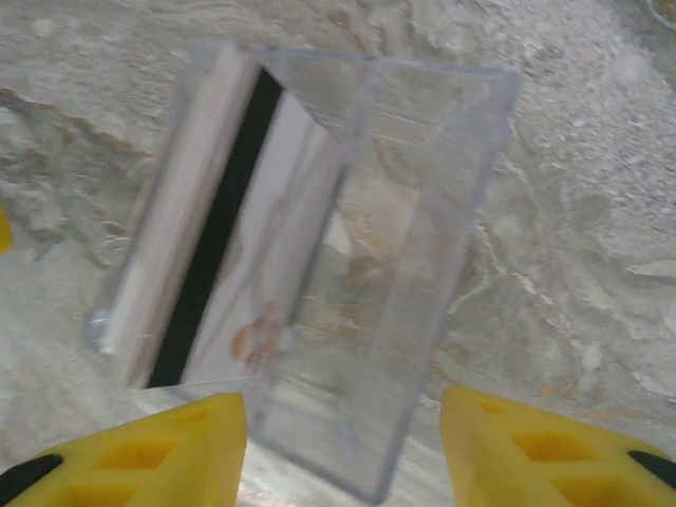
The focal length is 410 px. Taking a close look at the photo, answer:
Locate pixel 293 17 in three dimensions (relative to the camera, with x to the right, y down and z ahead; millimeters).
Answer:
(-20, -103, 178)

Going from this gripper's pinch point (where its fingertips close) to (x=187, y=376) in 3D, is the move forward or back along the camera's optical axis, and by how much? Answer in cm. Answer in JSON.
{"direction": "forward", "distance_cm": 2.1}

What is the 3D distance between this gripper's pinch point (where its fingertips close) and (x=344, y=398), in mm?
64

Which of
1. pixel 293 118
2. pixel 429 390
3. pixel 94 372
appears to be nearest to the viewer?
pixel 293 118

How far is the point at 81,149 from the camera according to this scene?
19.0 centimetres

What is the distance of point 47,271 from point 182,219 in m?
0.128

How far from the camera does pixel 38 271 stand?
186 mm

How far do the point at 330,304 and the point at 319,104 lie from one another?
0.083 metres

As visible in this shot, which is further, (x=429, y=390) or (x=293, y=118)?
(x=429, y=390)

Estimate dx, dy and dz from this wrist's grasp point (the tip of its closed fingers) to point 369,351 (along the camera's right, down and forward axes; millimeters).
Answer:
(10, 1, 61)

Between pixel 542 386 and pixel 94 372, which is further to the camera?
pixel 94 372

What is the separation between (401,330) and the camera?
6.04 inches

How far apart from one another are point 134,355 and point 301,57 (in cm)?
13.7

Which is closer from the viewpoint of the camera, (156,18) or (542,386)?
(542,386)

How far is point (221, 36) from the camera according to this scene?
0.184m

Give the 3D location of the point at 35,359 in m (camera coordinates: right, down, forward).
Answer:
(-0.134, 0.047, 0.180)

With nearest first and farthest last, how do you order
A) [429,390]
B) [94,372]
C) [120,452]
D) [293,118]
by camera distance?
[120,452]
[293,118]
[429,390]
[94,372]

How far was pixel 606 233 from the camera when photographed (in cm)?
14.4

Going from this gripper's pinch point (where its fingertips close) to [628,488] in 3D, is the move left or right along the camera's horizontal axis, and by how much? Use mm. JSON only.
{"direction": "right", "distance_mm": 39}

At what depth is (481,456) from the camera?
70 millimetres

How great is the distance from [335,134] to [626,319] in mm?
126

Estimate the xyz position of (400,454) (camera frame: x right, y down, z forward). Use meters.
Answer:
(0.022, 0.072, 0.148)

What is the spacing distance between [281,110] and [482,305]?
0.096 m

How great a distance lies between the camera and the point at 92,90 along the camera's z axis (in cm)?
19.3

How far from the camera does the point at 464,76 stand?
0.161 m

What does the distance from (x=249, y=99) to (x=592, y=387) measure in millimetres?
142

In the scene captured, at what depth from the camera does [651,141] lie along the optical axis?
0.146 m
